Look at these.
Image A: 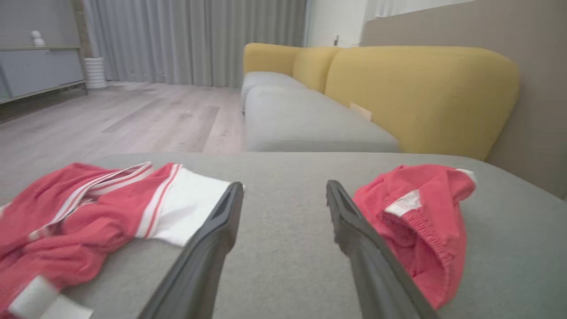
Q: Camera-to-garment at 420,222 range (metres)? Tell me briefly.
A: The depth of the garment at 420,222 is 0.22 m.
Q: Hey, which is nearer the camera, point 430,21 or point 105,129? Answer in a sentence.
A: Of point 430,21 and point 105,129, nearest the camera position is point 430,21.
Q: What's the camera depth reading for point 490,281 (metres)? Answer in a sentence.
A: The estimated depth of point 490,281 from the camera is 0.24 m.
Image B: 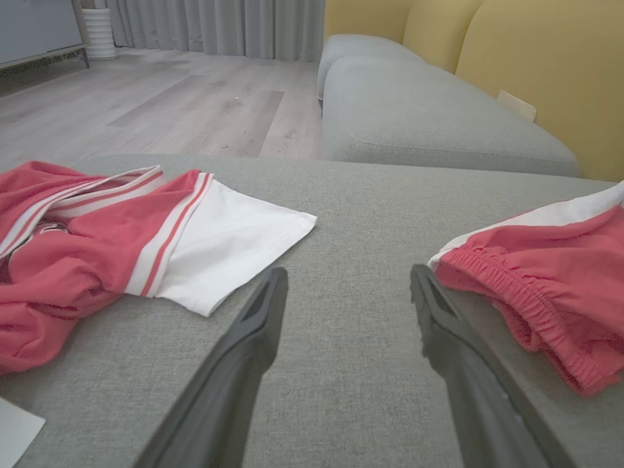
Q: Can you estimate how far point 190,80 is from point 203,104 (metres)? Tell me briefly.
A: Going straight from point 203,104 to point 190,80 covers 0.61 m.
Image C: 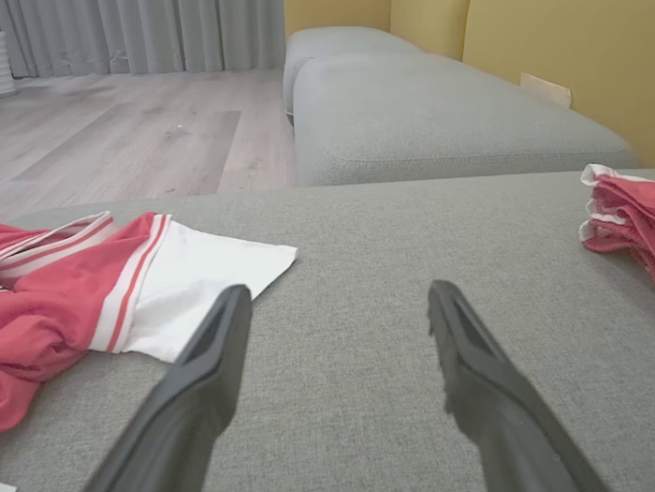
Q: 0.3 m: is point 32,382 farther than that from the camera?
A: No
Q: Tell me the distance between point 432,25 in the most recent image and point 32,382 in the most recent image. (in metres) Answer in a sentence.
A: The distance of point 432,25 in the most recent image from point 32,382 in the most recent image is about 2.00 m.
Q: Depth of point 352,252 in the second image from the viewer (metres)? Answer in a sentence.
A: Along the camera's viewing axis, point 352,252 in the second image is 0.26 m out.
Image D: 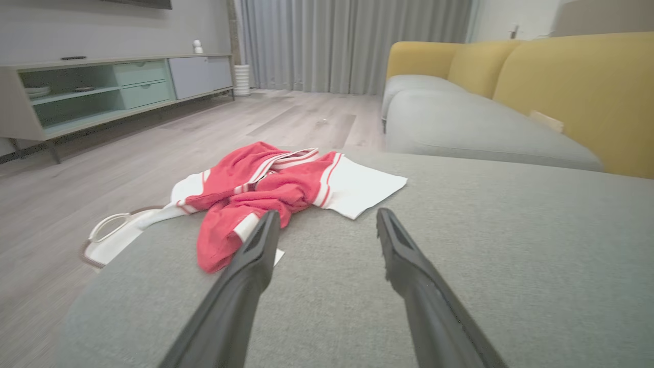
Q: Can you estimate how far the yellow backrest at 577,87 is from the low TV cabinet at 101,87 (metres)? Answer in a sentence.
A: The yellow backrest at 577,87 lies at a distance from the low TV cabinet at 101,87 of about 2.55 m.
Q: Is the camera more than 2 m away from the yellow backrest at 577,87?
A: No
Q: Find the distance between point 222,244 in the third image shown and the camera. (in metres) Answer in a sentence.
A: The scene depth at point 222,244 in the third image shown is 0.36 m.
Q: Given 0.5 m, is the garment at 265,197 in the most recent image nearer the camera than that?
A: Yes
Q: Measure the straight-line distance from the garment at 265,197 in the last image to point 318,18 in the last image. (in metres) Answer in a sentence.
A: The garment at 265,197 in the last image and point 318,18 in the last image sit about 3.95 m from each other.
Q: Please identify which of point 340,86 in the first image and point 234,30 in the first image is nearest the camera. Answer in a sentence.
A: From the camera's viewpoint, the closer of point 340,86 in the first image and point 234,30 in the first image is point 340,86 in the first image.
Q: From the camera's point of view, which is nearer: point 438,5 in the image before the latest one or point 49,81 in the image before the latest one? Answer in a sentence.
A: The nearer to the camera, of point 438,5 in the image before the latest one and point 49,81 in the image before the latest one, is point 438,5 in the image before the latest one.
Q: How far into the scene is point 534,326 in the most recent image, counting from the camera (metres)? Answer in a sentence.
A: The camera's distance to point 534,326 in the most recent image comes out to 0.20 m.
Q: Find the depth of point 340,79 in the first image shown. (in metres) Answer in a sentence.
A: Relative to the camera, point 340,79 in the first image shown sits at a depth of 1.46 m.
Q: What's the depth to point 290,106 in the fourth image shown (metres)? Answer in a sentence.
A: As far as I can tell, point 290,106 in the fourth image shown is 2.81 m from the camera.
